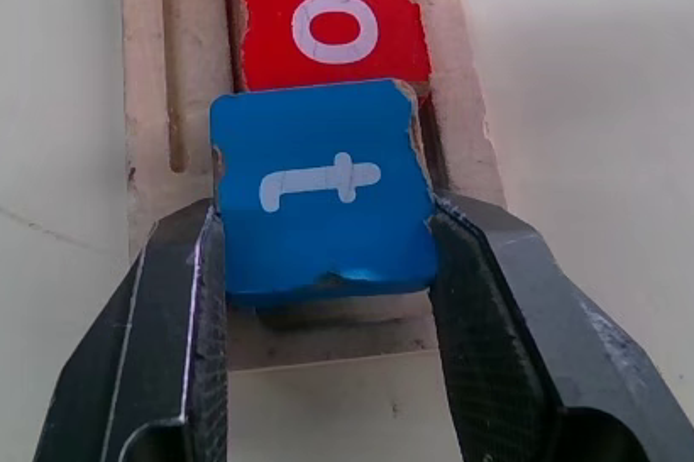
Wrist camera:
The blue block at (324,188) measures 0.030 meters across.
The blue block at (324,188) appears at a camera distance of 0.095 meters.
